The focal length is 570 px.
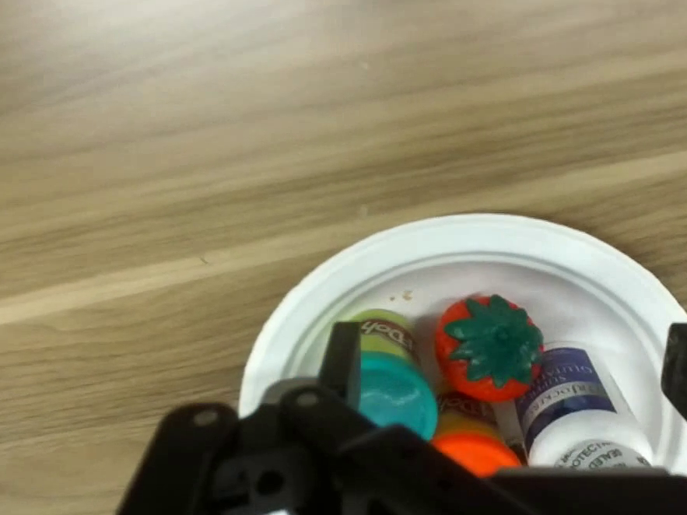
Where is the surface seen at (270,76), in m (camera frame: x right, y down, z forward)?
(-0.028, -0.072, 0.232)

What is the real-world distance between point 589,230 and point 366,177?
99 mm

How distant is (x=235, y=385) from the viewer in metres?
0.288

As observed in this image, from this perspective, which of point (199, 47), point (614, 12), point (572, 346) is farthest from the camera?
point (572, 346)

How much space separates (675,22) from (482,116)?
0.260 feet

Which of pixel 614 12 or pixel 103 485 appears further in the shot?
pixel 103 485

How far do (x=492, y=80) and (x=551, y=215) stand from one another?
0.062 m

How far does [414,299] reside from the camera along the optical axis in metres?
0.258

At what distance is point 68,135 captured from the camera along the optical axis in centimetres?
25.2

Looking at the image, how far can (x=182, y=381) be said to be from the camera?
291 millimetres

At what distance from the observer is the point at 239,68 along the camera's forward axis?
23.2 centimetres

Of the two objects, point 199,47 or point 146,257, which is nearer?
point 199,47

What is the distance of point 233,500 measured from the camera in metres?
0.109

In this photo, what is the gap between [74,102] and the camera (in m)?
0.246

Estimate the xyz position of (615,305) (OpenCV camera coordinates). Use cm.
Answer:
(11.6, 2.1, 23.3)

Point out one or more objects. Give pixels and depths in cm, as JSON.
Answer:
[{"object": "white bottle", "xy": [579, 428], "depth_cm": 19.8}, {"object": "orange toy", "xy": [454, 369], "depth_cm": 23.0}, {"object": "white plate", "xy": [481, 227], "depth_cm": 22.4}, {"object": "teal-lidded tub", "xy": [397, 396], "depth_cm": 21.7}, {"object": "orange-lidded tub", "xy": [474, 451], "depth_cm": 22.1}]

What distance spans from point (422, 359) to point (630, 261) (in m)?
0.103

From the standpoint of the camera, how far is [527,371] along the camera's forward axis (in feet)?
0.732
